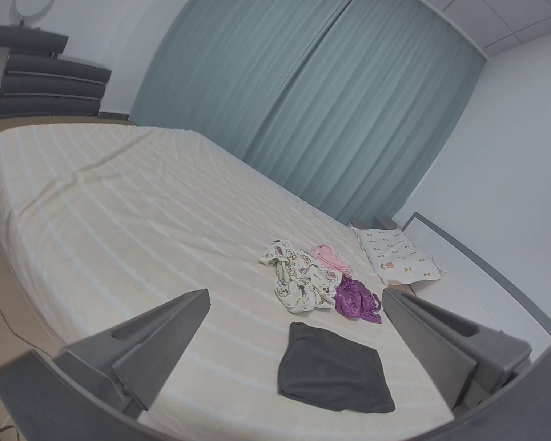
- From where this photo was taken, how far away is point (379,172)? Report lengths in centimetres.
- Roughly 161.9 centimetres.
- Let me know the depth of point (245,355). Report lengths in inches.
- Roughly 13.6 inches.
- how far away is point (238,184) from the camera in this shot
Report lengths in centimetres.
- Roughly 106.7 centimetres.
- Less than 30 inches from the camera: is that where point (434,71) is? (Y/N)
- N.
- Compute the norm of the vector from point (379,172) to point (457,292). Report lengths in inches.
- Roughly 49.9 inches.
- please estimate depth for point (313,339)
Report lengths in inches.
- Roughly 16.5 inches.
